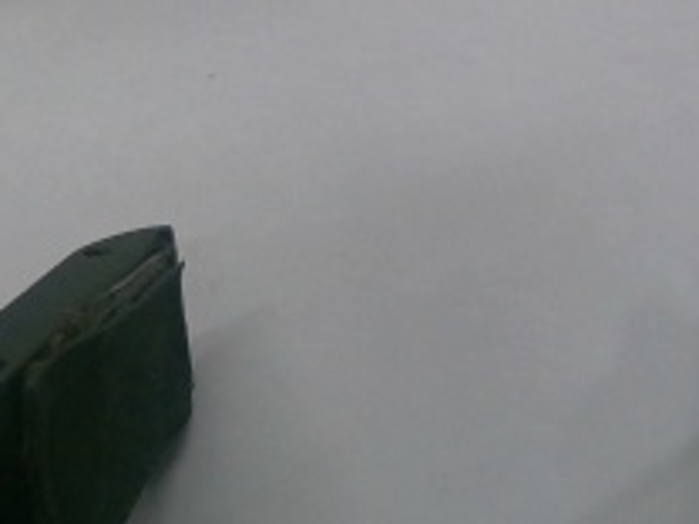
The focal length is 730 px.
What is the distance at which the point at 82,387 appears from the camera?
7.0cm

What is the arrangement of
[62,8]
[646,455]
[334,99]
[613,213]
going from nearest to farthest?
[646,455] < [613,213] < [334,99] < [62,8]

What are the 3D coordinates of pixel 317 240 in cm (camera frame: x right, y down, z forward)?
(-0.5, -0.3, 12.0)

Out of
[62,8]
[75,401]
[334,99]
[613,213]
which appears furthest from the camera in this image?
[62,8]

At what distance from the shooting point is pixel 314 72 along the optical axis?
0.143 metres

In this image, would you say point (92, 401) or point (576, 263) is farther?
point (576, 263)

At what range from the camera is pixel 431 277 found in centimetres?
11.3

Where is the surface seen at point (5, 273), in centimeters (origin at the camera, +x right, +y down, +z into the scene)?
(-5.3, 0.2, 12.1)

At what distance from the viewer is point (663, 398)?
98 millimetres

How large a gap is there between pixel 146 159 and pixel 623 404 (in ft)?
0.294

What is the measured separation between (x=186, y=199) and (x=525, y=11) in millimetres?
79

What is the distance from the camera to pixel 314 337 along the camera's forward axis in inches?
4.30

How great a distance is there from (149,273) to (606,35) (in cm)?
10.6

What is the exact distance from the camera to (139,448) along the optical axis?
0.269 feet

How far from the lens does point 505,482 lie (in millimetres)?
94

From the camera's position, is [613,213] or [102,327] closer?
[102,327]

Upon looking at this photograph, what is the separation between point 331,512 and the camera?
0.094 meters

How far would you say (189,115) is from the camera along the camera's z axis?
138 millimetres

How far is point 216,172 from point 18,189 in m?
0.033

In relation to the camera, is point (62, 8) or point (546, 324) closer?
point (546, 324)

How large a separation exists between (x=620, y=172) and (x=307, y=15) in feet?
0.236

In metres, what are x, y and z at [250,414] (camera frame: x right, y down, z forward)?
(-0.013, 0.021, 0.103)
